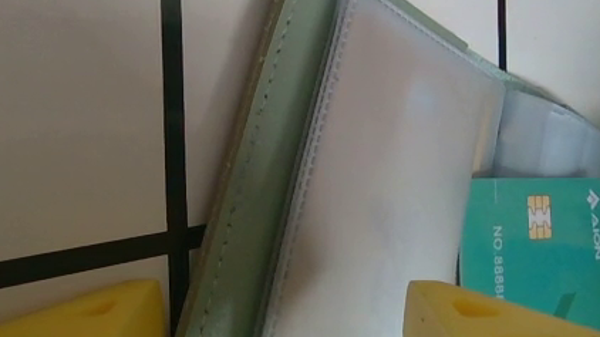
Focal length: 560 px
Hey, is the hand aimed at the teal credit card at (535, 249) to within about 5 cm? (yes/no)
No.
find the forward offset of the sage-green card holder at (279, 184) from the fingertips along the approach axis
The sage-green card holder at (279, 184): 0.7 in.
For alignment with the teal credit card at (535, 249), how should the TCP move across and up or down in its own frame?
It's 2.5 in right and 0.9 in down in the gripper's frame.
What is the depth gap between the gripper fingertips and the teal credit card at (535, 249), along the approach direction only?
Something like 1.6 in.
